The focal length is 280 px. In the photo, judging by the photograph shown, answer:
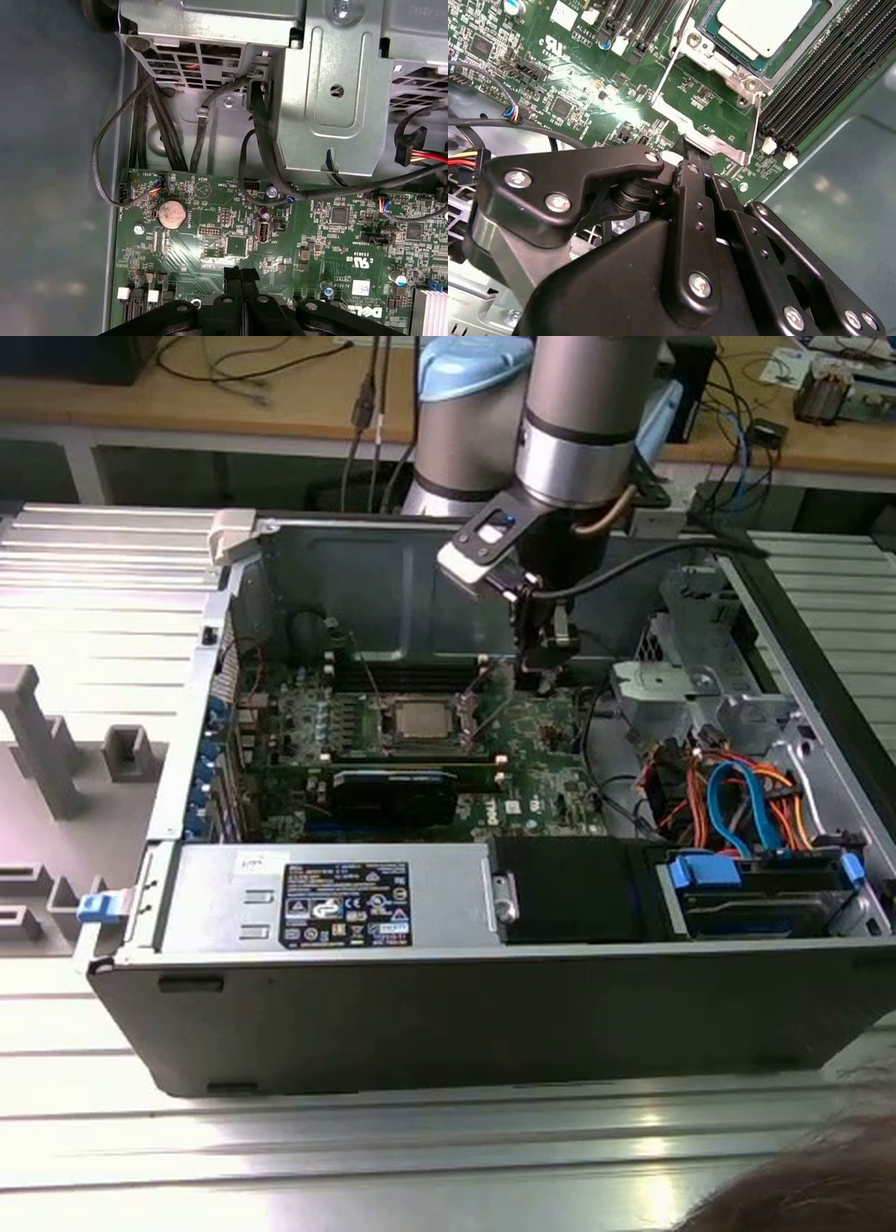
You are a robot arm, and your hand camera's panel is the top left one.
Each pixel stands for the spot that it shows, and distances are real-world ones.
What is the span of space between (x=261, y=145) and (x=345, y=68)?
49mm

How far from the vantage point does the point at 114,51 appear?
0.176 m

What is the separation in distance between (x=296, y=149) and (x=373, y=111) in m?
0.038

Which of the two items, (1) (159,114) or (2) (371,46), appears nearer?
(2) (371,46)

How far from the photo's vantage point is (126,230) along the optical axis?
202mm

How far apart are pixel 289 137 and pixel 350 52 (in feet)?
0.149

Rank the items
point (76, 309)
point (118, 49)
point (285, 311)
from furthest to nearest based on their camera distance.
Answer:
point (118, 49) > point (76, 309) > point (285, 311)

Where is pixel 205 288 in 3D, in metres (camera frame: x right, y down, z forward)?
(-0.014, 0.087, 0.204)

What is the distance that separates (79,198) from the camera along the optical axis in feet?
0.490

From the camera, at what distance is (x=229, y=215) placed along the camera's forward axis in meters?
0.203

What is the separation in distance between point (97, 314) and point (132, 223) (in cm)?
6.5

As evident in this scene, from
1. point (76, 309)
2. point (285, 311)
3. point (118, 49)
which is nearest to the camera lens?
point (285, 311)

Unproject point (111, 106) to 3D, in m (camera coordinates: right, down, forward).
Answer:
(-0.073, -0.043, 0.179)

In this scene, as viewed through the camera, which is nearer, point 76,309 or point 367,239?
point 76,309

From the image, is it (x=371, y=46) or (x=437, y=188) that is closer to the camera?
(x=371, y=46)

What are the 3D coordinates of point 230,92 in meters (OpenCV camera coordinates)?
(0.005, -0.059, 0.208)

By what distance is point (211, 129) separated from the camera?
21.6cm

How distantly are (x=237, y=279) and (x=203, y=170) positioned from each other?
0.325 feet

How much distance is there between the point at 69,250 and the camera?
0.143m

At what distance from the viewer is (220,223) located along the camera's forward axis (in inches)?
8.00

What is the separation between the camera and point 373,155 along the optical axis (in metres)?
0.121

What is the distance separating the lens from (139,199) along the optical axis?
0.186 m

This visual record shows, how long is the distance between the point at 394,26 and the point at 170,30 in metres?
0.098
